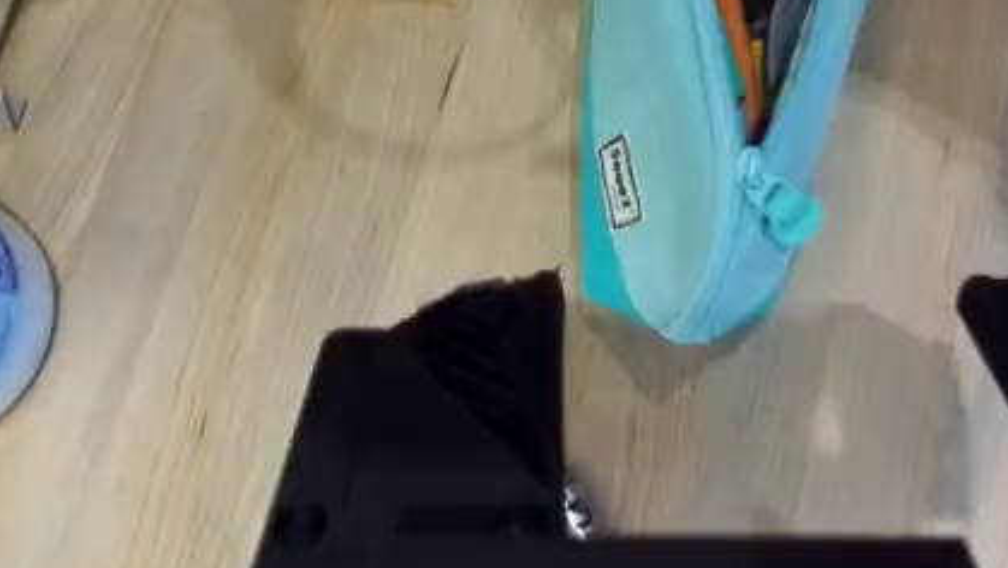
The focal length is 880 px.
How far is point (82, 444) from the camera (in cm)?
36.2
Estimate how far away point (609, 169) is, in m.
0.324
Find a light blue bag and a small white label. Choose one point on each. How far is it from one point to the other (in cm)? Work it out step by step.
Light blue bag: at (698, 210), depth ≈ 28.3 cm
Small white label: at (617, 174), depth ≈ 32.0 cm
Gap in the image plane ≈ 2.8 cm
Depth gap = 32.0 - 28.3 = 3.7 cm
Distance = sqrt(gap in the image plane^2 + depth gap^2) = sqrt(2.8^2 + 3.7^2) = 4.6 cm
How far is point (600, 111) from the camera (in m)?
0.330
